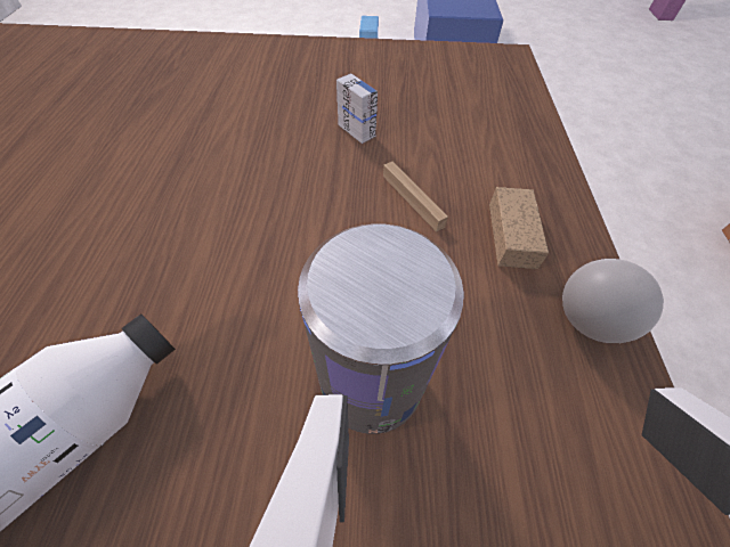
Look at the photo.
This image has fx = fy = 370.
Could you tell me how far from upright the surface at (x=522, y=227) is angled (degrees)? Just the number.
90
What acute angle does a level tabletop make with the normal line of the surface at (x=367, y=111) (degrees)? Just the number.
0
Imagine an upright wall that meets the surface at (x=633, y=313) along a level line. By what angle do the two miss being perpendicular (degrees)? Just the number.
48
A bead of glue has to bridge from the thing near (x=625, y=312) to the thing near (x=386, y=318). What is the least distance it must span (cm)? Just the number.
10.6
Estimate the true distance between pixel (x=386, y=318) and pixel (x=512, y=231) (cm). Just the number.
19.7
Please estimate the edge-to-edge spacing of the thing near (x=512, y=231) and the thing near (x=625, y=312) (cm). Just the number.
2.4
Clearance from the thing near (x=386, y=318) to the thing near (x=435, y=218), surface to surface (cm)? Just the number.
11.0
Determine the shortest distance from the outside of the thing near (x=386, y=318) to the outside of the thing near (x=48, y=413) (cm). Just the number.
8.9
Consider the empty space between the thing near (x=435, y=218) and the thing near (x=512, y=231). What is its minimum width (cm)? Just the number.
4.1
